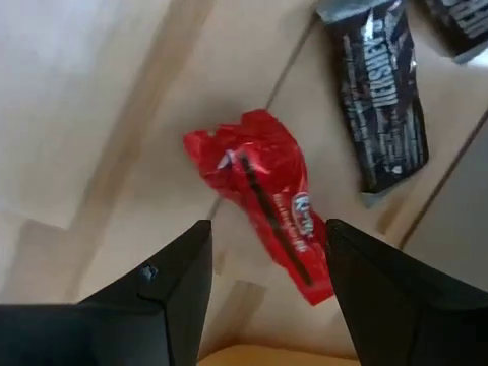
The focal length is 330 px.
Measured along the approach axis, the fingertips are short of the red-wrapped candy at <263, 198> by 0.2 in.
